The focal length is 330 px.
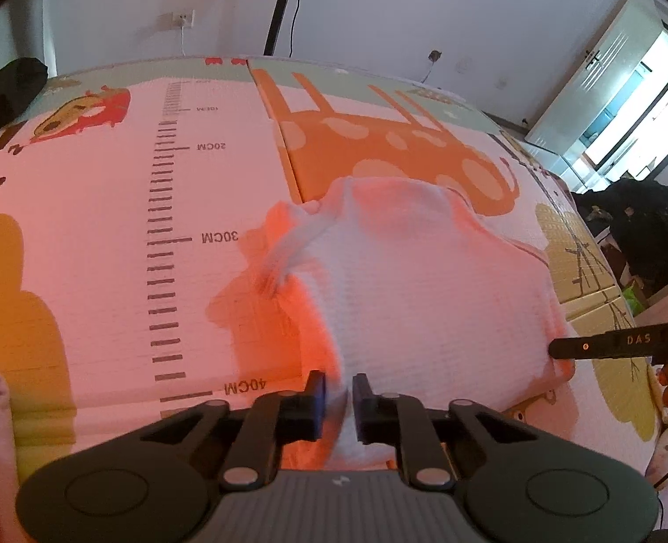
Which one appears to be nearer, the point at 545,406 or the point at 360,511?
the point at 360,511

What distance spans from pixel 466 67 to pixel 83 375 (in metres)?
2.267

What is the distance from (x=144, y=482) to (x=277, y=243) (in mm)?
149

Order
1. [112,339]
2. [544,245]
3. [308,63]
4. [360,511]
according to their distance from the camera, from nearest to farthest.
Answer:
[360,511] → [112,339] → [544,245] → [308,63]

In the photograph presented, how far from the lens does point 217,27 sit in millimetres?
1076

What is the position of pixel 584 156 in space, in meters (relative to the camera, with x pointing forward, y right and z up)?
(3.258, 3.312, 1.629)

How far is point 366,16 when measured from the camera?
124.0cm

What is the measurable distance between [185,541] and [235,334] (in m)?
0.171

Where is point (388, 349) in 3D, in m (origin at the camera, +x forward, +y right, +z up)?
(0.183, 0.031, -0.044)

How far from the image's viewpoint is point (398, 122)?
45.7 cm

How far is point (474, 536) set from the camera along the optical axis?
37mm

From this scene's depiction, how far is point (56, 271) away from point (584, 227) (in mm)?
797

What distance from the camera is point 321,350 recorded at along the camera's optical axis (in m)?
0.151

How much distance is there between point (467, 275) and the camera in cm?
23.9

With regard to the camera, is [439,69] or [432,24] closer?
[432,24]

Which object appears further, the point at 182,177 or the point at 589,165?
the point at 589,165

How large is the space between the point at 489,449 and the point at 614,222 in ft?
5.778

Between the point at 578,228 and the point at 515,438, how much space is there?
0.622 m

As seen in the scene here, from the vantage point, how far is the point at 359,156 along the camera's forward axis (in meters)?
0.346

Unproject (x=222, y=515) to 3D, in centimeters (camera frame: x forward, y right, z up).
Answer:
(4.3, -1.9, -4.1)

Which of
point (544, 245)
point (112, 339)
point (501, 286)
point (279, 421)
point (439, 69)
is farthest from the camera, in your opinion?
point (439, 69)

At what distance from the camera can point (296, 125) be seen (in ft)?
1.137

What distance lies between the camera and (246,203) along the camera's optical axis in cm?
26.1
